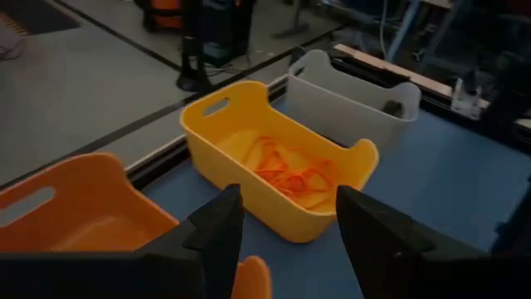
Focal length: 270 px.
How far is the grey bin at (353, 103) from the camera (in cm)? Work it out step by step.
Real span ≈ 18.1 cm
Edges: (288, 81), (409, 125)
Span in the image = √((409 - 288)² + (125 - 81)²) = 129 px
Depth = focal length × real span / span in the image = 270 × 18.1 / 129 = 37.9 cm
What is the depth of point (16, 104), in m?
1.62
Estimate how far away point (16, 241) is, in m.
0.22
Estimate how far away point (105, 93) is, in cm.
182.6
